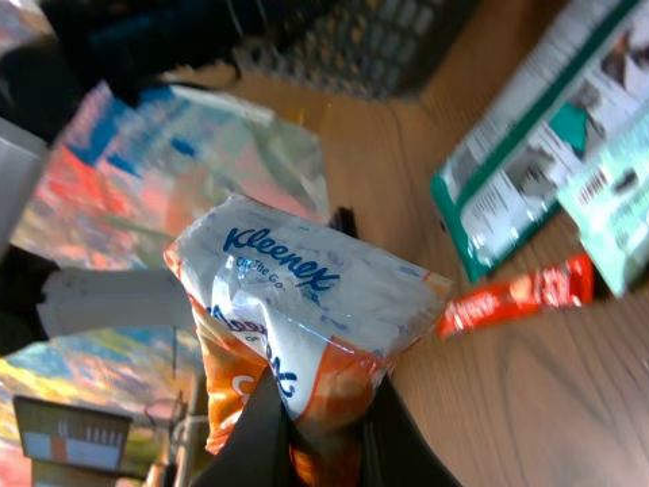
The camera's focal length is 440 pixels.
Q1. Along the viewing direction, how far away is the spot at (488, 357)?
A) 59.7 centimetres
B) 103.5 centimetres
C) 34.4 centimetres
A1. C)

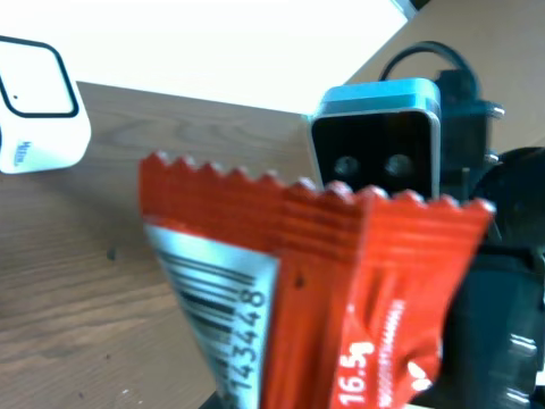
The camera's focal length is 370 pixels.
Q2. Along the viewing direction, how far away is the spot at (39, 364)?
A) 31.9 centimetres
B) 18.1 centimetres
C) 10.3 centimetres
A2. A)

